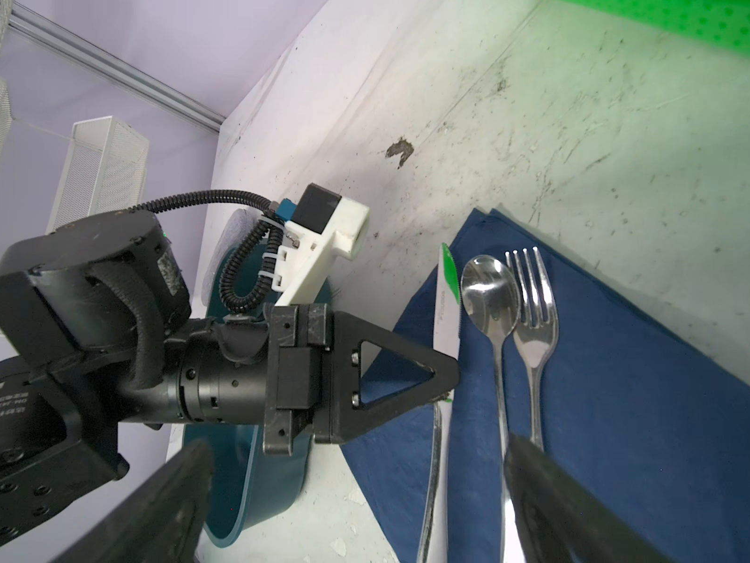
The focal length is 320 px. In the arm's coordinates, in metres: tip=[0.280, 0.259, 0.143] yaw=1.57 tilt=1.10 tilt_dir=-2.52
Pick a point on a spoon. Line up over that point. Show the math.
Spoon: pixel (491, 296)
Where the gripper would land: (518, 422)
Gap right in the picture: about 0.000 m
Gap up in the picture: about 0.065 m
Picture right, in the arm's axes = (cos(yaw), sin(yaw)) = (cos(1.57), sin(1.57)) = (0.001, 1.000)
Picture up, in the arm's axes = (-sin(yaw), cos(yaw)) = (-1.000, 0.001)
Move = gap right * picture right + gap up * picture up = 0.000 * (0.001, 1.000) + 0.065 * (-1.000, 0.001) = (-0.065, 0.000) m
Goal = tip + move = (0.280, 0.259) + (-0.065, 0.000) = (0.215, 0.259) m
Length of the move = sqrt((-0.065)^2 + 0.000^2) = 0.065 m
Lined up before the move (within 0.02 m)? 0.065 >= 0.02, so no
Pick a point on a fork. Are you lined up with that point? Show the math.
Fork: pixel (537, 323)
Where the gripper would land: (518, 422)
Gap right in the picture: about 0.019 m
Gap up in the picture: about 0.048 m
Picture right, in the arm's axes = (cos(yaw), sin(yaw)) = (cos(1.57), sin(1.57)) = (0.001, 1.000)
Picture up, in the arm's axes = (-sin(yaw), cos(yaw)) = (-1.000, 0.001)
Move = gap right * picture right + gap up * picture up = 0.019 * (0.001, 1.000) + 0.048 * (-1.000, 0.001) = (-0.048, 0.019) m
Goal = tip + move = (0.280, 0.259) + (-0.048, 0.019) = (0.232, 0.278) m
Length of the move = sqrt((-0.048)^2 + 0.019^2) = 0.052 m
Lined up (within 0.02 m)? 0.052 >= 0.02, so no
